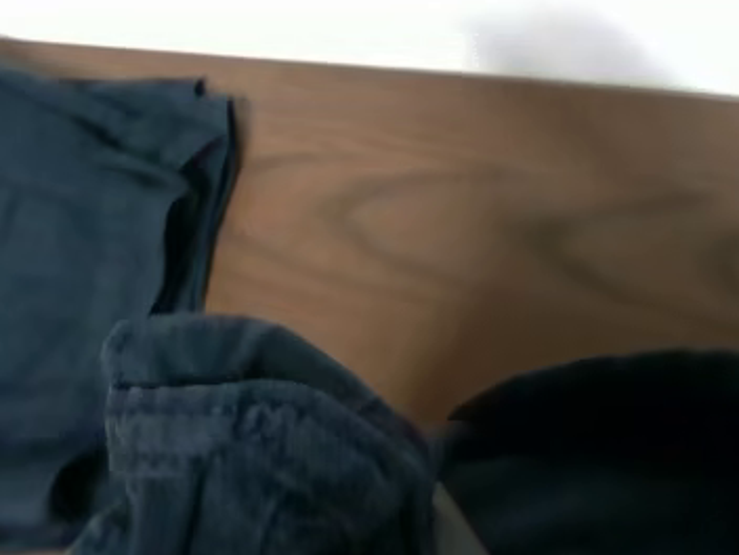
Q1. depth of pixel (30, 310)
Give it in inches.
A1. 13.3 in

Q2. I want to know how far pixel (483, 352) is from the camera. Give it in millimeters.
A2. 332 mm

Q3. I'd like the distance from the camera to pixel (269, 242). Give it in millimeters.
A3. 370 mm

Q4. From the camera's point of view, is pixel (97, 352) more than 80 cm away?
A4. no

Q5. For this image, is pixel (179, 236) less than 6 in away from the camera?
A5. no

